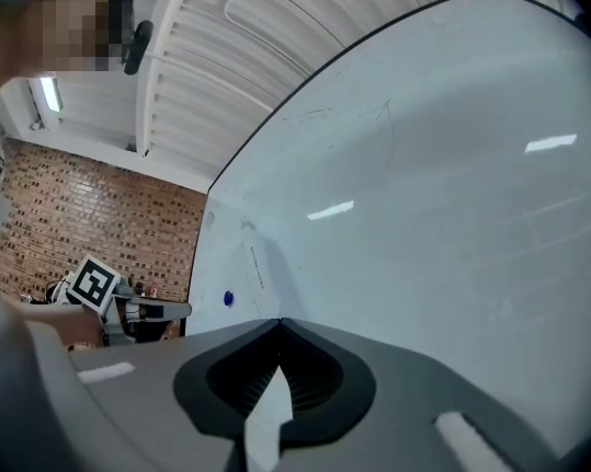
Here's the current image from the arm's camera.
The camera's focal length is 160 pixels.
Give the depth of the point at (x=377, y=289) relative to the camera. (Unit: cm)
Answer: 13.1
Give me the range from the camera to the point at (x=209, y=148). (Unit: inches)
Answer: 67.0
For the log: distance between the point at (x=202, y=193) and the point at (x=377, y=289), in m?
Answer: 2.229
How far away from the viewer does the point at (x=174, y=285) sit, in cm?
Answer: 143.6
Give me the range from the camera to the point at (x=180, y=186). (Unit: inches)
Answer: 67.1
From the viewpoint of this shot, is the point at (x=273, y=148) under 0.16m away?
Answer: No.
